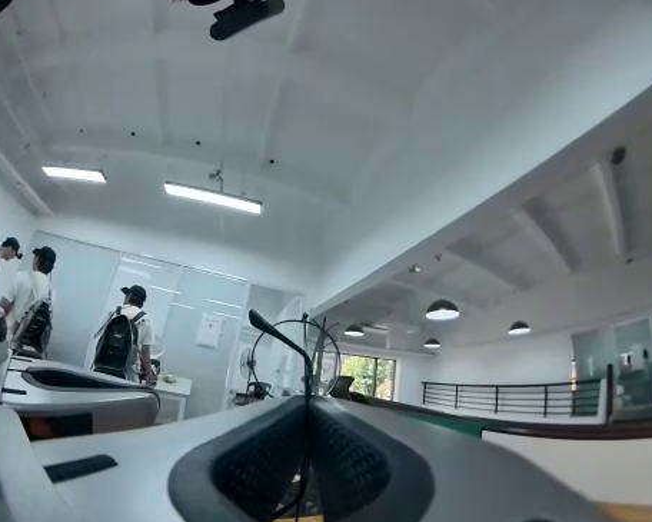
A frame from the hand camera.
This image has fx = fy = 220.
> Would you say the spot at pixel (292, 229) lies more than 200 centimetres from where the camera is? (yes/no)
Yes.
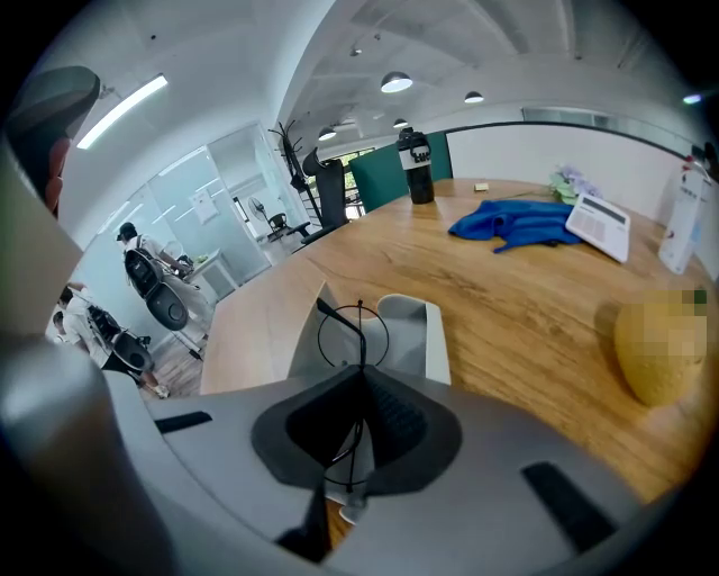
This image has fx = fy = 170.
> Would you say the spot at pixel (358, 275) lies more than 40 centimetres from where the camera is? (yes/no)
No.
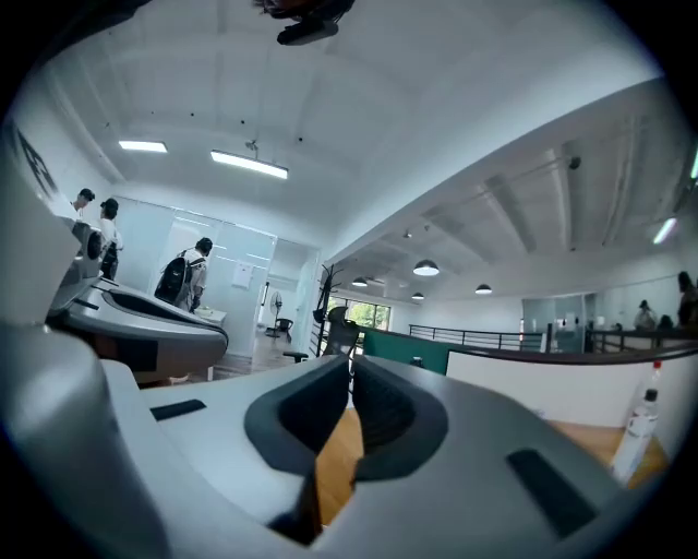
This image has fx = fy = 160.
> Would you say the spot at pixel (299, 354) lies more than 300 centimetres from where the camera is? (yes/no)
No.
